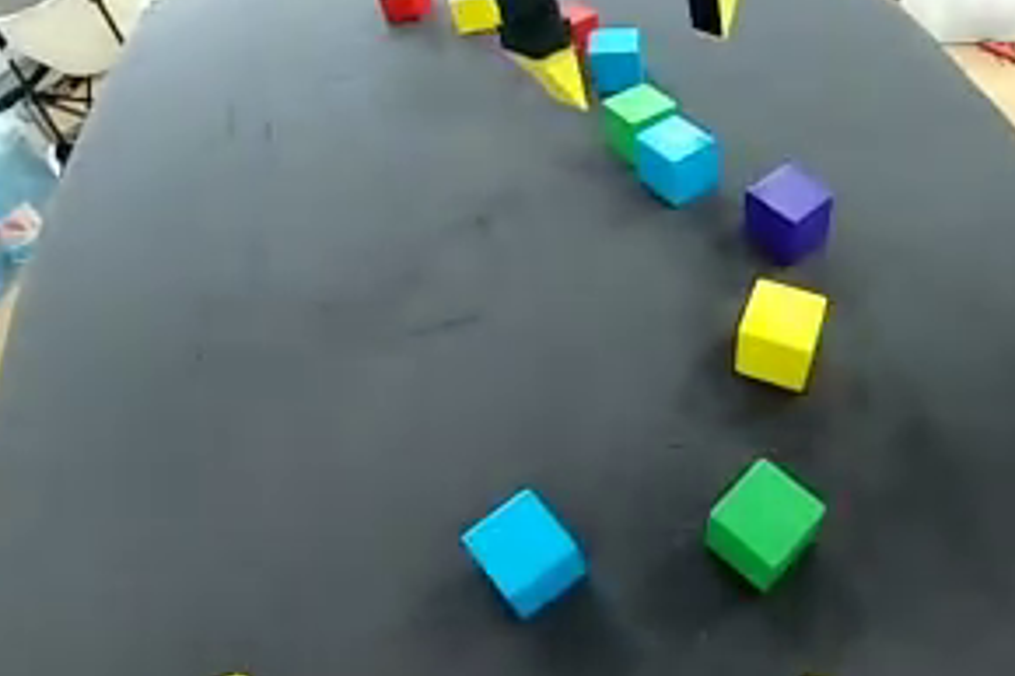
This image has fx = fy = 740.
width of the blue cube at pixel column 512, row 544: 1.3 inches.
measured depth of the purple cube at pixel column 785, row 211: 12.1 inches.
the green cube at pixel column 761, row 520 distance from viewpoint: 9.6 inches.
